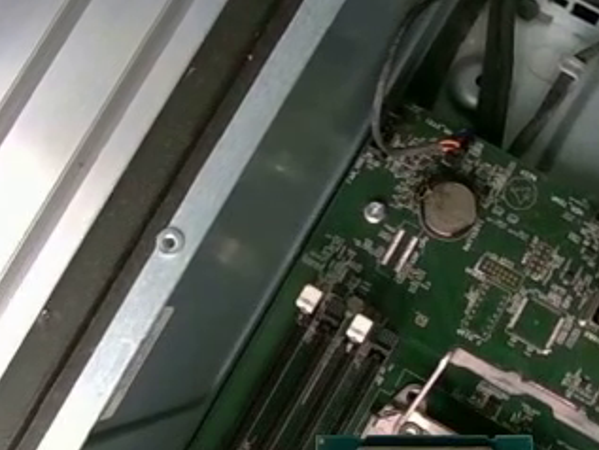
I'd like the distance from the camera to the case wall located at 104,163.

31.3 centimeters

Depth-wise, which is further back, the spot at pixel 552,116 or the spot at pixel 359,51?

the spot at pixel 552,116

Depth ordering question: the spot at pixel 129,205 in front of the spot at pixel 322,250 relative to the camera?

yes

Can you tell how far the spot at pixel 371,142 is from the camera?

28.3 centimeters

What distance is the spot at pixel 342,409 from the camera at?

27.1 centimeters

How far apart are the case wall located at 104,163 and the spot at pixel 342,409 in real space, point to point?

13.8 centimeters

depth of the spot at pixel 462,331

27.1 centimeters

